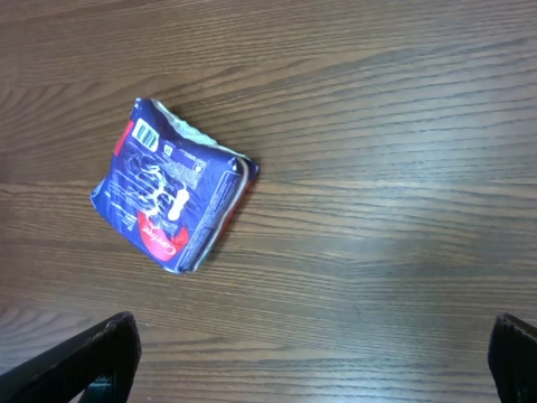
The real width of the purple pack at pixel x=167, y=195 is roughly 12.9 cm.
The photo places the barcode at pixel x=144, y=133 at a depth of 33.7 cm.
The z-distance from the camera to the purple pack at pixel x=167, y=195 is 33.3 cm.
